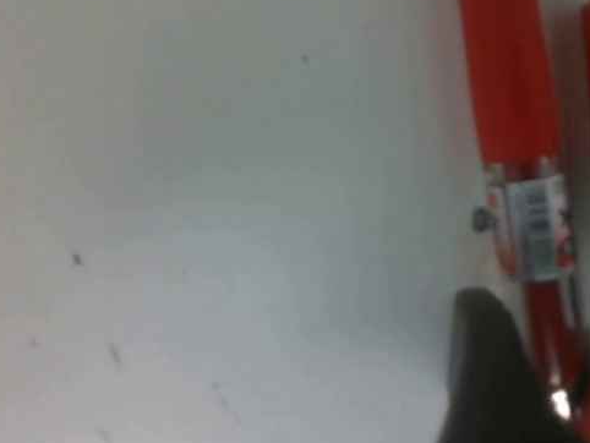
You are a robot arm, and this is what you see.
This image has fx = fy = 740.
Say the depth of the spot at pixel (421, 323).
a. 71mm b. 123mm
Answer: b
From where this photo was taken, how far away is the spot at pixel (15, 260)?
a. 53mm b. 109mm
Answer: b
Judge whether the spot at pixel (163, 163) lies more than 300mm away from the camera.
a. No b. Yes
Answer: a
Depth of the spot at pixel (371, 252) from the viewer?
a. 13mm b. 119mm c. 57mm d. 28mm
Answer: b
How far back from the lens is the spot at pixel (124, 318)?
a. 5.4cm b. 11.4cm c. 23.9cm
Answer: b
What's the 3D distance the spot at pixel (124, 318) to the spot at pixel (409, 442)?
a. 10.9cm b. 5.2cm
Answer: b
